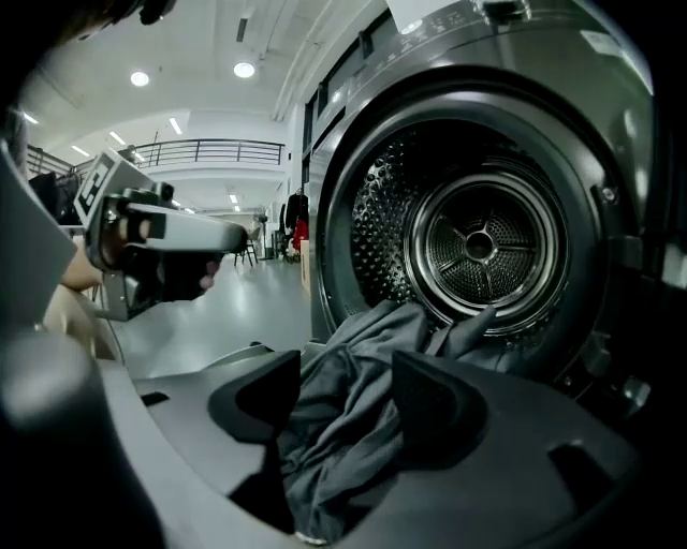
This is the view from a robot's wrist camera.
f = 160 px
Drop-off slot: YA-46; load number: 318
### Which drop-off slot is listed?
The drop-off slot listed is YA-46.

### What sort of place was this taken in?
It is a large, bright indoor space with white walls, a shiny pale floor and a railed upper level.

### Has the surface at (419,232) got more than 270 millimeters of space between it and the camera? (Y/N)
Y

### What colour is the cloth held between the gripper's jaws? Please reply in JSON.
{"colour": "grey"}

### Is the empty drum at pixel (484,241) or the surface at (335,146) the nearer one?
The surface at (335,146)

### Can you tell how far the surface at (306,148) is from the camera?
~3584 millimeters

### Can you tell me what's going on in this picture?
A gripper holds a piece of fabric at the open door of a front-loading laundry machine, with a big open room behind.

